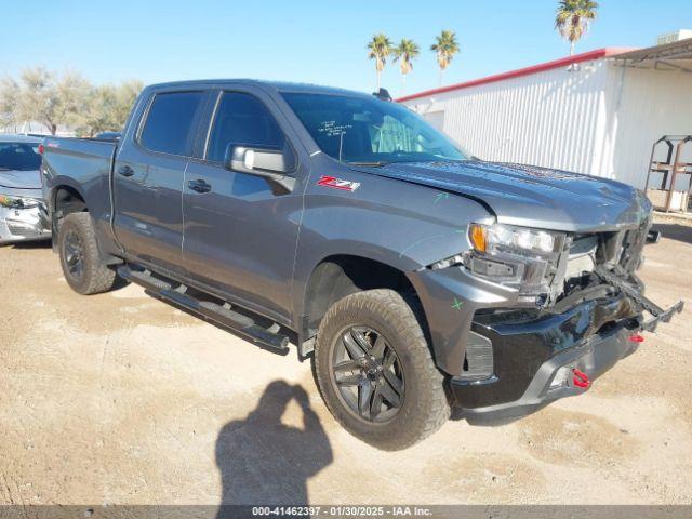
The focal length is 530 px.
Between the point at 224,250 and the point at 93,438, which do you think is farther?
the point at 224,250

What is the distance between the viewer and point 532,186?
109 inches

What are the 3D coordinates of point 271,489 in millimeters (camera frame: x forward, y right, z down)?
(2607, -363, 1127)

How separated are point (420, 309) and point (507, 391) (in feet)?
1.96

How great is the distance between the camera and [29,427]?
3037mm

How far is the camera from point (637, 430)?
3.24 meters

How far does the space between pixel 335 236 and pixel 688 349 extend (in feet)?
11.3

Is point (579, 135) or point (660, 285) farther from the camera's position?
point (579, 135)

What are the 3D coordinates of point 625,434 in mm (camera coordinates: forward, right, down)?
(3201, 1683, 1051)

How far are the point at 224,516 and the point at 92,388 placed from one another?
159 centimetres

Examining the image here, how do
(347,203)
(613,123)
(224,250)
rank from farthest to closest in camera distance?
1. (613,123)
2. (224,250)
3. (347,203)

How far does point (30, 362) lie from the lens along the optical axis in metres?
3.84

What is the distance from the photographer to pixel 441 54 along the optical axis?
159ft

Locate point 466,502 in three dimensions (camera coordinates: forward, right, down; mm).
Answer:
(2576, 584, 1176)

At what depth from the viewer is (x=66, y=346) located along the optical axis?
414cm

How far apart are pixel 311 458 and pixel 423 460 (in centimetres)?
61

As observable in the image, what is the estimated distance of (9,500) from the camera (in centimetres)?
245

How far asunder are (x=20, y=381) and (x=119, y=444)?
1.16m

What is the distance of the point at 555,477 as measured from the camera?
9.12ft

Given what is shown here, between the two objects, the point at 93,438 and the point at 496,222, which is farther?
the point at 93,438

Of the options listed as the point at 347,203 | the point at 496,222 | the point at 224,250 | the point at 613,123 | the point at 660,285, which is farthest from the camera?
the point at 613,123

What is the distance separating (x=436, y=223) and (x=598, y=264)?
1.12 metres

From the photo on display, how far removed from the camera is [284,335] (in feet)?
11.8
